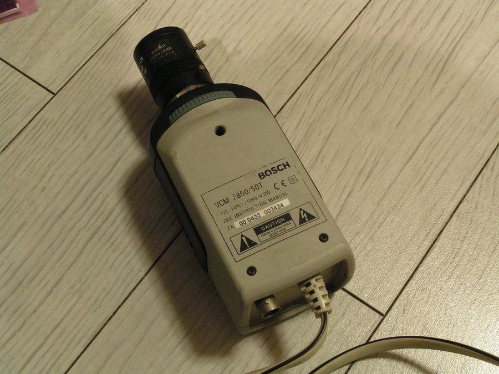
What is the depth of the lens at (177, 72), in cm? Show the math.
Edge pixels: (156, 29), (186, 88)
Actual span: about 3.7 cm
Span in pixels = sqrt((186 - 156)^2 + (88 - 29)^2) = 66 px
Focal length: about 810 px
Distance from the camera = focal length * actual span / span in pixels = 810 * 3.7 / 66 = 45.4 cm
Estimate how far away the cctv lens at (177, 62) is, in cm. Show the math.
Edge pixels: (158, 29), (187, 88)
Actual span: about 3.7 cm
Span in pixels = sqrt((187 - 158)^2 + (88 - 29)^2) = 66 px
Distance from the camera = focal length * actual span / span in pixels = 810 * 3.7 / 66 = 45.4 cm
